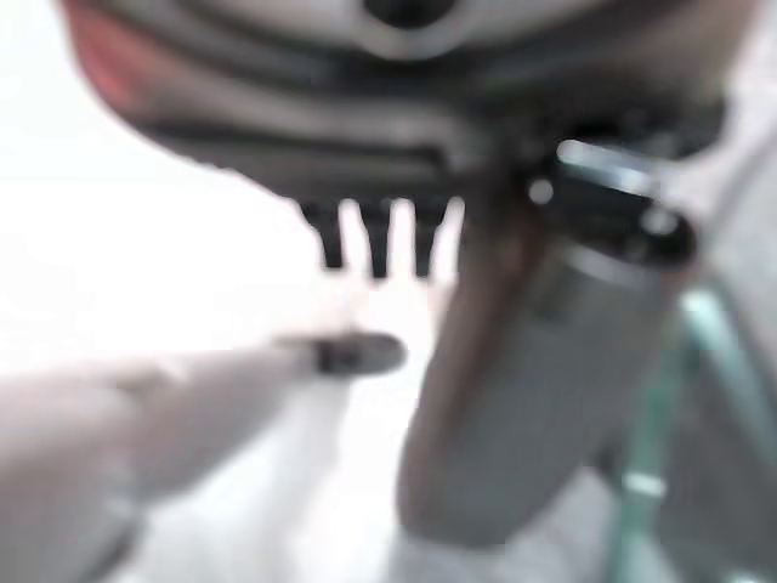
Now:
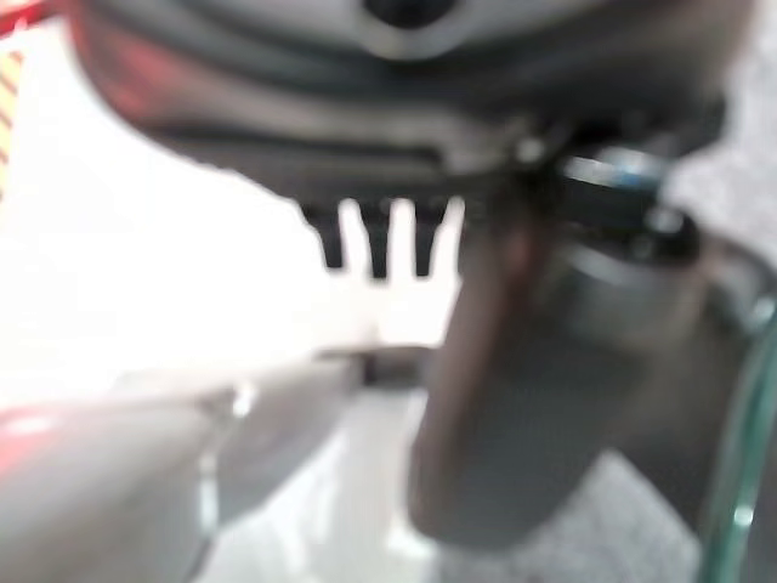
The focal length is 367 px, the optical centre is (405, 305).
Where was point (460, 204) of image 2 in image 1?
on the gripper
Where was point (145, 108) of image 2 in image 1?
on the gripper
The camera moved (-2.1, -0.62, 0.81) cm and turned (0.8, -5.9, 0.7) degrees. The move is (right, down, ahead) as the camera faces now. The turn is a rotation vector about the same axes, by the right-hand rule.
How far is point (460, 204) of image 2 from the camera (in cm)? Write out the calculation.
Match in image 1: it moves with the camera, so can't triangulate
Depth ≈ 10.9 cm
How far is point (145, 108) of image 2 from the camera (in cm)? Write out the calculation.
Match in image 1: it moves with the camera, so can't triangulate
Depth ≈ 7.8 cm
